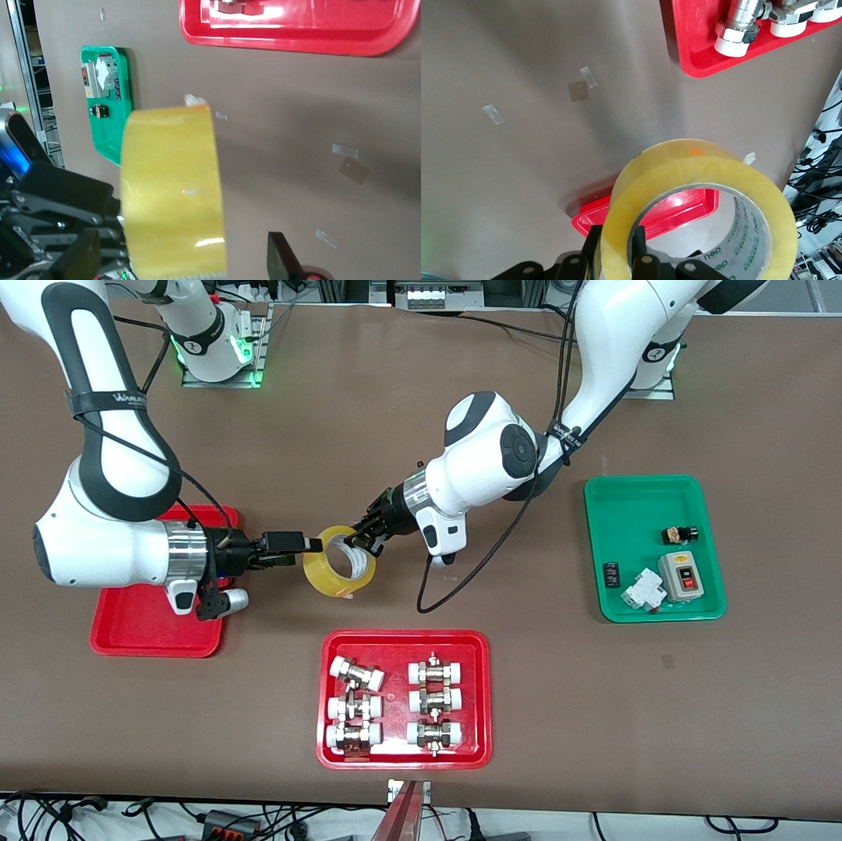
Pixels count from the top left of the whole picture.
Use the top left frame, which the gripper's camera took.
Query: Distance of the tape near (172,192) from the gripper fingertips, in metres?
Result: 0.030
